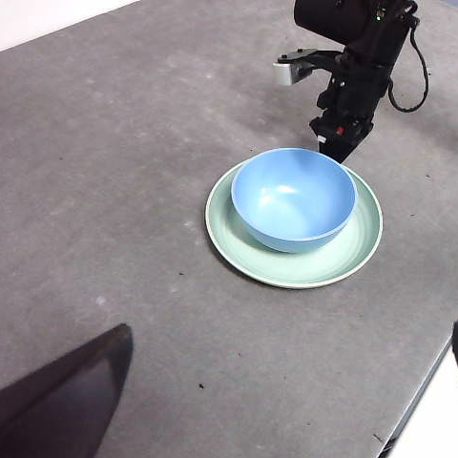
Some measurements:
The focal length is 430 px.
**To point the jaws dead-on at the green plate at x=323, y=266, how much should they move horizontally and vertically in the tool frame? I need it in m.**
Move the gripper 0.031 m to the right and 0.131 m down.

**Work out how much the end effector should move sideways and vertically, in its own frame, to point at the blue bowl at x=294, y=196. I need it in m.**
To center the blue bowl at x=294, y=196 on the tool axis, the gripper moves 0.001 m to the left and 0.076 m down.

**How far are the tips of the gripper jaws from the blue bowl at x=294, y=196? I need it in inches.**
About 16.2 in.

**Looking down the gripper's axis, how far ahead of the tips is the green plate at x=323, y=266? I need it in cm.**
Around 32.1 cm to go.

